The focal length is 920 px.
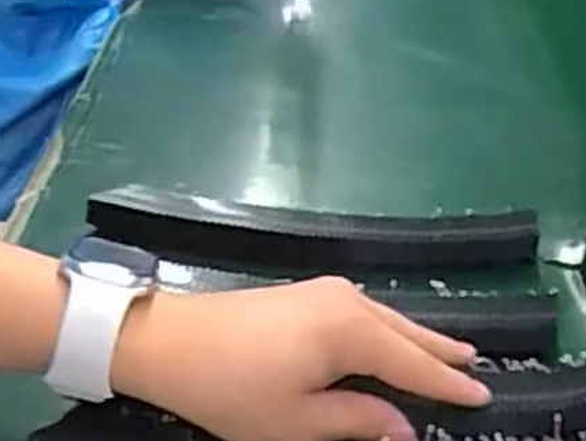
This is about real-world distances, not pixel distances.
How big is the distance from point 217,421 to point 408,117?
1.258 feet

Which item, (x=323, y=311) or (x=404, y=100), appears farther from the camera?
(x=404, y=100)

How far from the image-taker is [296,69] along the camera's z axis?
0.773 meters

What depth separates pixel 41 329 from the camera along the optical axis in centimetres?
38.0

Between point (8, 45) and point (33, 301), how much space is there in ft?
2.472

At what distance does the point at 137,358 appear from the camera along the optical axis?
1.237ft

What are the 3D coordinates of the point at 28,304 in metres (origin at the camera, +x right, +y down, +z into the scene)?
(-0.109, 0.035, 0.378)

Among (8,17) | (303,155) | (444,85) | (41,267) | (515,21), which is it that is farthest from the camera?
(8,17)

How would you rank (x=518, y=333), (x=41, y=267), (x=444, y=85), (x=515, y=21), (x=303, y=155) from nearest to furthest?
(x=41, y=267) < (x=518, y=333) < (x=303, y=155) < (x=444, y=85) < (x=515, y=21)

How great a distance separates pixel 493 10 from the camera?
3.004ft

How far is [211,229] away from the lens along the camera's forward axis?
53.4 centimetres

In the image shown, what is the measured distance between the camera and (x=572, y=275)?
0.571 meters

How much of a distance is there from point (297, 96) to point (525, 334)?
1.047ft

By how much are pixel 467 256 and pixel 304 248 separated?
0.340ft

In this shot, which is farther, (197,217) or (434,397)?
(197,217)

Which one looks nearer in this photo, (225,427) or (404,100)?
(225,427)

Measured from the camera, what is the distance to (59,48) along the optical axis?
1.057m

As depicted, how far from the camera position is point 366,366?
401mm

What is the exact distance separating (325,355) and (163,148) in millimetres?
297

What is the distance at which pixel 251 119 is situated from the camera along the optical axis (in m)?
0.702

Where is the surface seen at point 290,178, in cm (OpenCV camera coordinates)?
(-0.1, -2.9, 64.2)

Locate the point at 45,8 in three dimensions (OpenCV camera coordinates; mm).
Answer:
(-270, -232, 1013)

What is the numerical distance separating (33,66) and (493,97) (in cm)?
54.8
